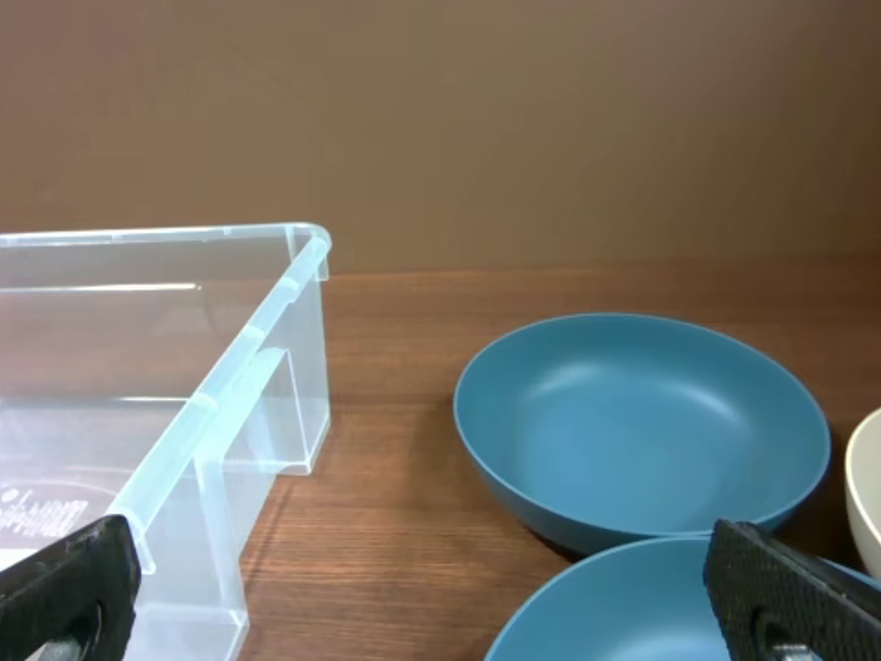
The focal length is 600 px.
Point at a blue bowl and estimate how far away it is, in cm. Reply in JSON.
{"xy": [645, 432], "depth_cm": 38.4}
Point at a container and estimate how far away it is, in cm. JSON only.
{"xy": [94, 379], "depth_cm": 44.6}
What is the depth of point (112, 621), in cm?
8.7
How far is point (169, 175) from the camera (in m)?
0.59
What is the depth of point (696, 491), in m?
0.34
